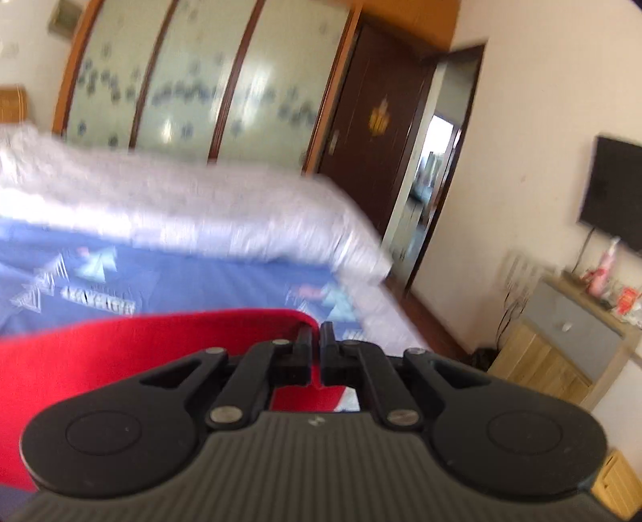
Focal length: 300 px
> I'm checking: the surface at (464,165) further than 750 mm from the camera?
Yes.
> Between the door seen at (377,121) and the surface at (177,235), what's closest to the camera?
The surface at (177,235).
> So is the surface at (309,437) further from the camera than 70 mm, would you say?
No.
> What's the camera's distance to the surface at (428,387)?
About 68 mm.
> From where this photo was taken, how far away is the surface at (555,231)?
About 1022 mm.
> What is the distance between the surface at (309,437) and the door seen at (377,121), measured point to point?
About 2340 mm.
